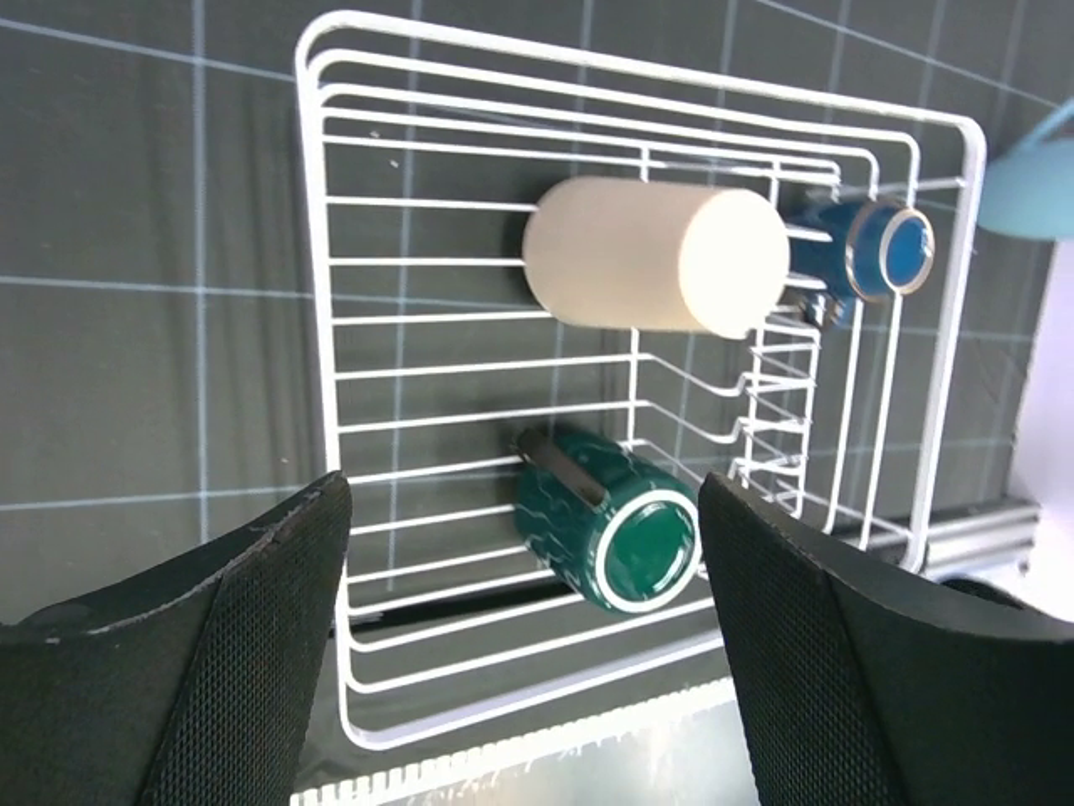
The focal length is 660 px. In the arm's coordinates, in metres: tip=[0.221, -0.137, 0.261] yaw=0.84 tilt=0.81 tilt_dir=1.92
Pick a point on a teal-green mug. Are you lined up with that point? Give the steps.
Teal-green mug: at (609, 521)
Going straight down, the gripper lands at: (328, 365)
Offset right in the picture ≈ 0.116 m
Offset up in the picture ≈ -0.073 m
Picture right, in the arm's axes = (cos(yaw), sin(yaw)) = (cos(0.84), sin(0.84)) = (0.667, 0.745)
Picture up, in the arm's axes = (-sin(yaw), cos(yaw)) = (-0.745, 0.667)
Move = offset right * picture right + offset up * picture up = 0.116 * (0.667, 0.745) + (-0.073) * (-0.745, 0.667) = (0.132, 0.038) m
Goal = tip + move = (0.221, -0.137) + (0.132, 0.038) = (0.353, -0.099) m
Length of the move = sqrt(0.132^2 + 0.038^2) = 0.137 m
Lined up (within 0.02 m)? 0.137 >= 0.02, so no
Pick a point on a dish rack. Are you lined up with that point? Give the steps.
Dish rack: at (438, 130)
Going straight down, the gripper lands at: (328, 365)
Offset right in the picture ≈ 0.064 m
Offset up in the picture ≈ 0.130 m
Picture right, in the arm's axes = (cos(yaw), sin(yaw)) = (cos(0.84), sin(0.84)) = (0.667, 0.745)
Picture up, in the arm's axes = (-sin(yaw), cos(yaw)) = (-0.745, 0.667)
Move = offset right * picture right + offset up * picture up = 0.064 * (0.667, 0.745) + 0.130 * (-0.745, 0.667) = (-0.054, 0.134) m
Goal = tip + move = (0.221, -0.137) + (-0.054, 0.134) = (0.167, -0.003) m
Length of the move = sqrt((-0.054)^2 + 0.134^2) = 0.144 m
Lined up (within 0.02 m)? 0.144 >= 0.02, so no
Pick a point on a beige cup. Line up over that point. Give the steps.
Beige cup: at (621, 252)
Going straight down, the gripper lands at: (328, 365)
Offset right in the picture ≈ 0.112 m
Offset up in the picture ≈ 0.060 m
Picture right, in the arm's axes = (cos(yaw), sin(yaw)) = (cos(0.84), sin(0.84)) = (0.667, 0.745)
Picture up, in the arm's axes = (-sin(yaw), cos(yaw)) = (-0.745, 0.667)
Move = offset right * picture right + offset up * picture up = 0.112 * (0.667, 0.745) + 0.060 * (-0.745, 0.667) = (0.030, 0.123) m
Goal = tip + move = (0.221, -0.137) + (0.030, 0.123) = (0.251, -0.014) m
Length of the move = sqrt(0.030^2 + 0.123^2) = 0.127 m
Lined up before the move (within 0.02 m)? 0.127 >= 0.02, so no
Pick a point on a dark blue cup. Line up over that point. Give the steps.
Dark blue cup: at (875, 259)
Going straight down, the gripper lands at: (328, 365)
Offset right in the picture ≈ 0.301 m
Offset up in the picture ≈ 0.061 m
Picture right, in the arm's axes = (cos(yaw), sin(yaw)) = (cos(0.84), sin(0.84)) = (0.667, 0.745)
Picture up, in the arm's axes = (-sin(yaw), cos(yaw)) = (-0.745, 0.667)
Move = offset right * picture right + offset up * picture up = 0.301 * (0.667, 0.745) + 0.061 * (-0.745, 0.667) = (0.155, 0.265) m
Goal = tip + move = (0.221, -0.137) + (0.155, 0.265) = (0.376, 0.128) m
Length of the move = sqrt(0.155^2 + 0.265^2) = 0.307 m
Lined up before the move (within 0.02 m)? 0.307 >= 0.02, so no
